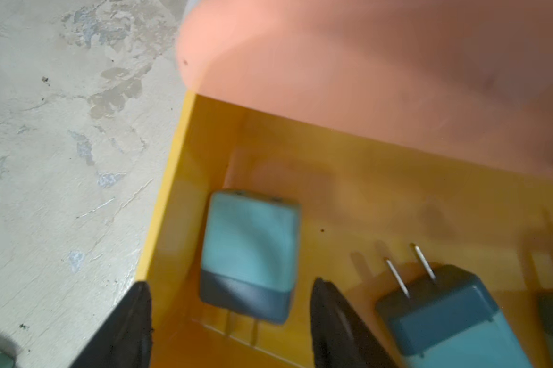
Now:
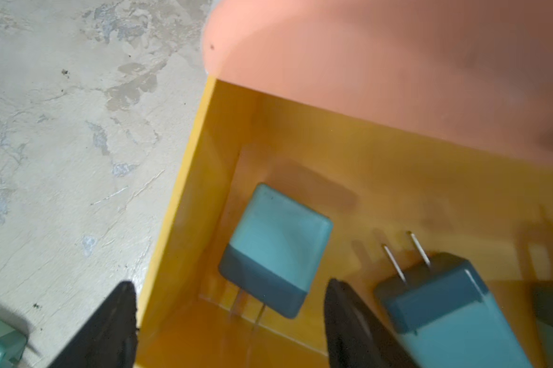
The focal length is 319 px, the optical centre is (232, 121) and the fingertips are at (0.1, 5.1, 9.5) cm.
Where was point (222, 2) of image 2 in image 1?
[192, 14]
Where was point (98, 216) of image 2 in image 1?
[85, 229]
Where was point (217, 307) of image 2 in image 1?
[209, 330]
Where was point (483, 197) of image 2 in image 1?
[484, 203]
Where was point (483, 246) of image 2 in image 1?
[485, 255]
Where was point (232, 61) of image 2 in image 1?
[210, 76]
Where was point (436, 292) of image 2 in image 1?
[443, 311]
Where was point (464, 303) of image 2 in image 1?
[473, 322]
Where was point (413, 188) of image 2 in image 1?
[411, 195]
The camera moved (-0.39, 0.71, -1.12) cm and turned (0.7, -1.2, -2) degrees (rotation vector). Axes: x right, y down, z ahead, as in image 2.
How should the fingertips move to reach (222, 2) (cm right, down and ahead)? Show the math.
In image 1: (192, 14)
Lens distortion: small
Corrected for the turn = (192, 14) rotated by (-0.7, 1.2, 2) degrees = (203, 17)
Disparity in x = 203 - 222 = -19 px
Pixels from centre = 203 - 232 = -29 px
Depth = (focal length * move right - pixels from centre * move ahead) / disparity = (319 * (-0.39) - (-29) * (-1.12)) / (-19) = (-124.41 - 32.48) / (-19) = -156.89 / (-19) = 8.3 cm
Right of the camera: about -0.2 cm
Down from the camera: about -2.9 cm
Offset = (right, down, depth) - fingertips = (-0.2, -2.9, 8.3) - (0.1, 5.1, 9.5) = (-0.3, -8.0, -1.2) cm
Is that point where the fingertips would close? no
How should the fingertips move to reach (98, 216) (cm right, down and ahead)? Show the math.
In image 1: (85, 229)
Lens distortion: small
Corrected for the turn = (85, 229) rotated by (-0.7, 1.2, 2) degrees = (89, 227)
Disparity in y = 227 - 216 = 11 px
Pixels from centre = 227 - 121 = 106 px
Depth = (focal length * move down - pixels from centre * move ahead) / disparity = (319 * 0.71 - 106 * (-1.12)) / 11 = (226.49 - (-118.72)) / 11 = 345.21 / 11 = 31.4 cm
Right of the camera: about -13.2 cm
Down from the camera: about 8.7 cm
Offset = (right, down, depth) - fingertips = (-13.2, 8.7, 31.4) - (0.1, 5.1, 9.5) = (-13.3, 3.6, 21.9) cm
Is that point where the fingertips would close? no
